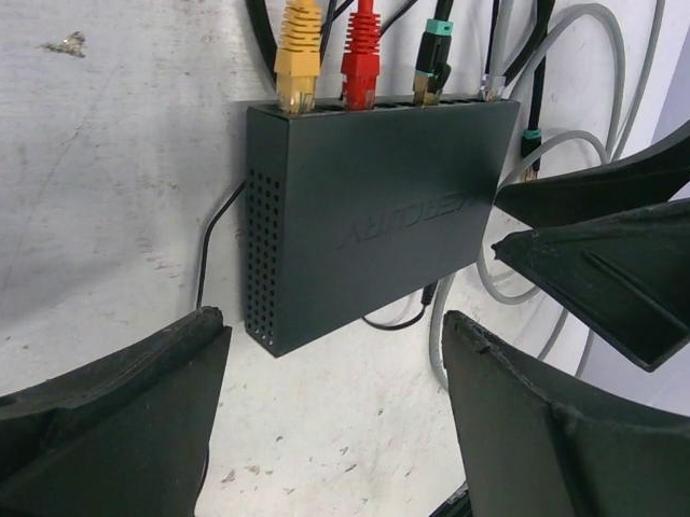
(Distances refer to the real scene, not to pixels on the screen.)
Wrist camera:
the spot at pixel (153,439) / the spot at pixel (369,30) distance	15.1 cm
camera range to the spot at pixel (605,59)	39.8 cm
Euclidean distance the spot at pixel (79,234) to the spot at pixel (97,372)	7.9 cm
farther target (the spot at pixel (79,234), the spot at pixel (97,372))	the spot at pixel (79,234)
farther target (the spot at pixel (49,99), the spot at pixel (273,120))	the spot at pixel (273,120)
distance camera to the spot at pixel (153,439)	9.5 cm
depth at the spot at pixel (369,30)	17.1 cm
